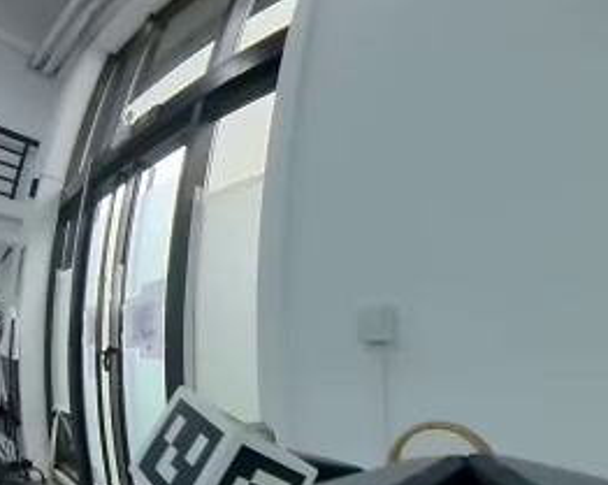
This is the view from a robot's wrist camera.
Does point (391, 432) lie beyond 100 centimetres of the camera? no
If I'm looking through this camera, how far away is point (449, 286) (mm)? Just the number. 690
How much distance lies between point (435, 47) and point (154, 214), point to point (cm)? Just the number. 190
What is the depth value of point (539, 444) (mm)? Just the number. 487
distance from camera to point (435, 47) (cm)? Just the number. 88
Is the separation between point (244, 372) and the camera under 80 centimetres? no
